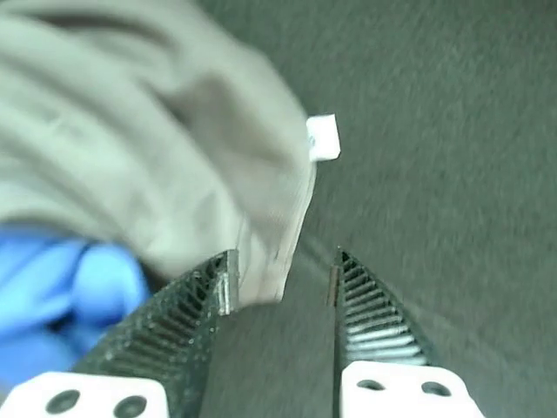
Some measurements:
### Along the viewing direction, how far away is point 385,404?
7.3 cm

